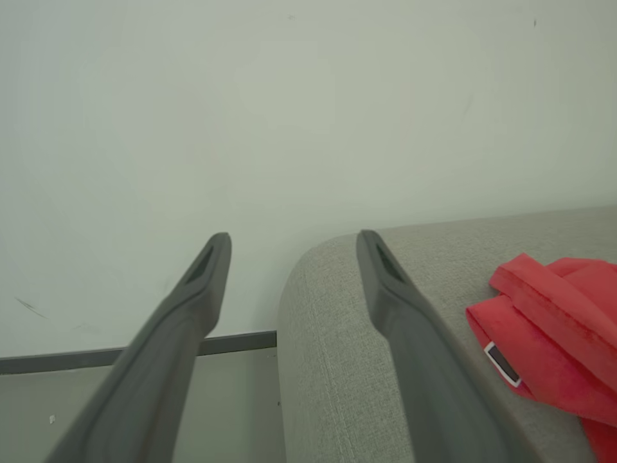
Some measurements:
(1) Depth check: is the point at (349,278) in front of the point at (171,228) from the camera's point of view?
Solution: yes
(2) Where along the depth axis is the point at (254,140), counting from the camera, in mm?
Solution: roughly 439 millimetres
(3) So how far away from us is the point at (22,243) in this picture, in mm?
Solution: roughly 452 millimetres
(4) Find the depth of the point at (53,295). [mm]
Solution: roughly 514 millimetres
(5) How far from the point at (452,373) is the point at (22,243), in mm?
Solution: roughly 618 millimetres
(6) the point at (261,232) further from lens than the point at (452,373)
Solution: yes
